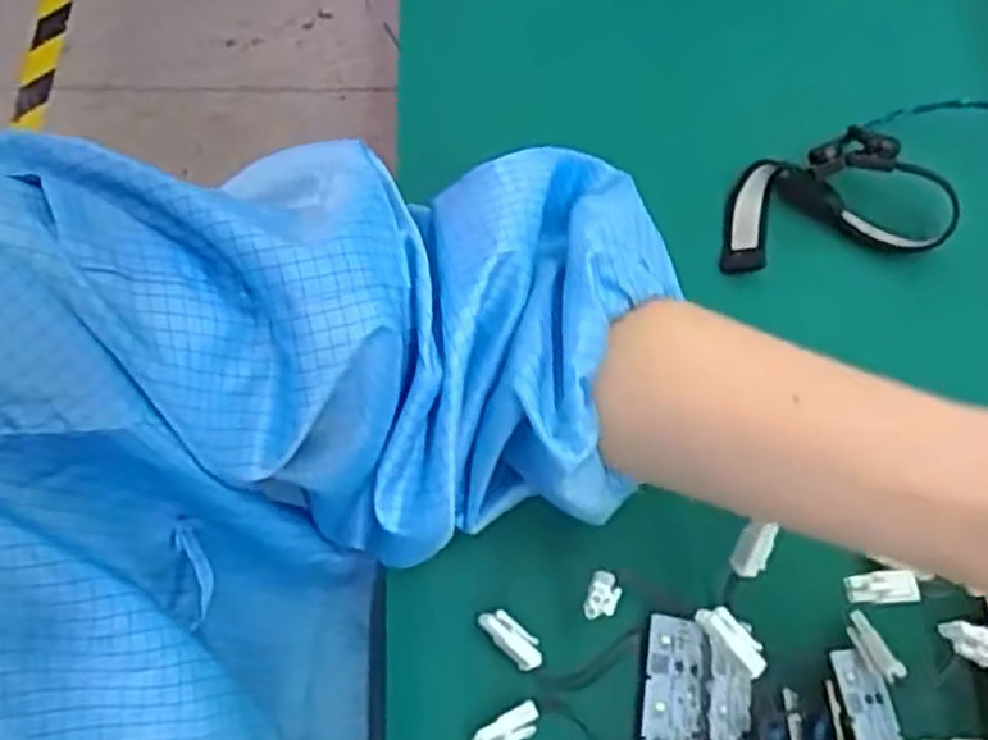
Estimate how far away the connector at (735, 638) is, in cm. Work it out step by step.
Edge pixels: (700, 609), (762, 673)
Real span ≈ 2.9 cm
Span in the image = sqrt((762 - 700)^2 + (673 - 609)^2) = 89 px
Focal length ≈ 930 px
Distance from the camera = focal length * real span / span in the image = 930 * 2.9 / 89 = 30.3 cm
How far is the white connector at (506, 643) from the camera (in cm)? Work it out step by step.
Edge pixels: (482, 612), (539, 668)
Real span ≈ 3.0 cm
Span in the image = sqrt((539 - 482)^2 + (668 - 612)^2) = 80 px
Distance from the camera = focal length * real span / span in the image = 930 * 3.0 / 80 = 34.9 cm
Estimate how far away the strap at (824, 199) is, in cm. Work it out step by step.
Edge pixels: (723, 219), (957, 193)
Real span ≈ 11.0 cm
Span in the image = sqrt((957 - 723)^2 + (219 - 193)^2) = 235 px
Distance from the camera = focal length * real span / span in the image = 930 * 11.0 / 235 = 43.5 cm
